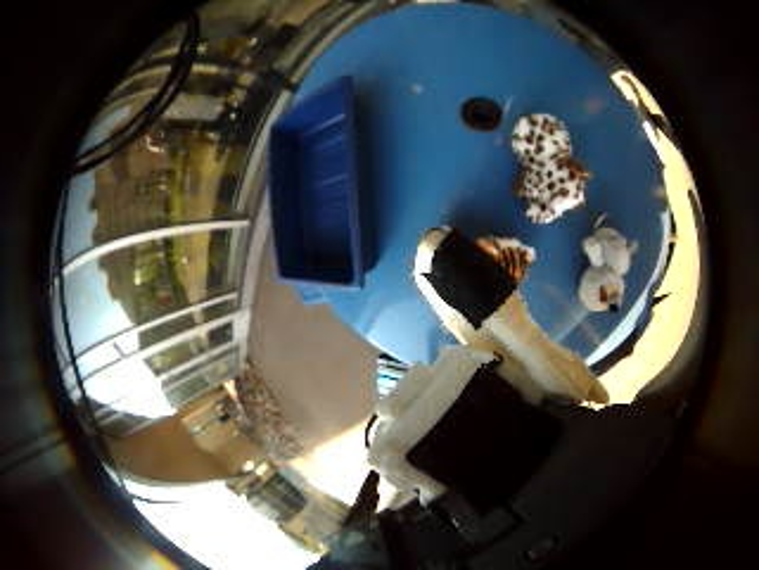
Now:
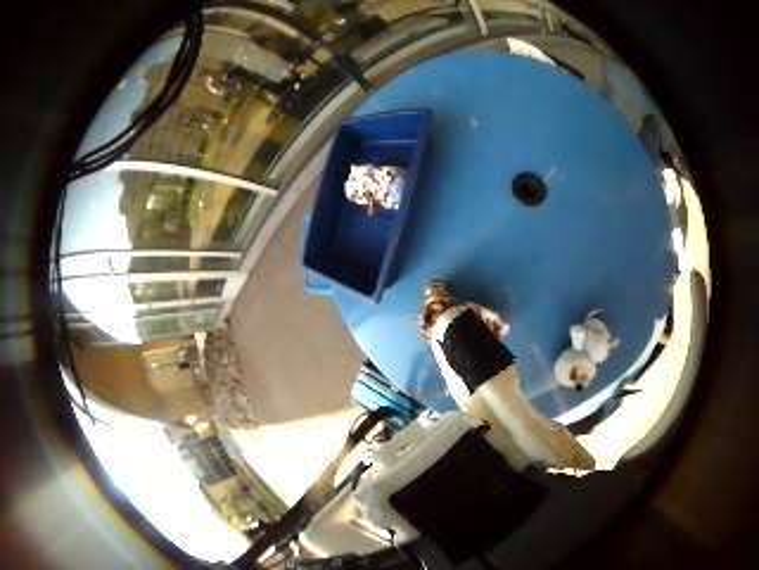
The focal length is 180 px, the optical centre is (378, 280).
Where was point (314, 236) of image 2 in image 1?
[281, 244]
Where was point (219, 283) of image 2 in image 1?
[228, 328]
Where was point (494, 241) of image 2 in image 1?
[465, 178]
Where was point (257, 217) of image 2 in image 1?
[239, 252]
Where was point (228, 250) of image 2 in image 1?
[225, 293]
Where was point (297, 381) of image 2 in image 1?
[332, 394]
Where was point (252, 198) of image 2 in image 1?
[228, 236]
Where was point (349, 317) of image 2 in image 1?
[347, 314]
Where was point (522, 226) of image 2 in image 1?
[490, 152]
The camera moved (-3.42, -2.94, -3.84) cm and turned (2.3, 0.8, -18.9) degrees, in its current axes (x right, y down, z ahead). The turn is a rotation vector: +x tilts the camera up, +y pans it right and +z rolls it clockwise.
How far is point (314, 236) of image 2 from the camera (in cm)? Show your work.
In image 1: (281, 244)
Lens distortion: too large to triangulate
Estimated depth ≈ 42.8 cm
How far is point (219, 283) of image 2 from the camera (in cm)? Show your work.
In image 1: (228, 328)
Lens distortion: too large to triangulate
Estimated depth ≈ 240.3 cm
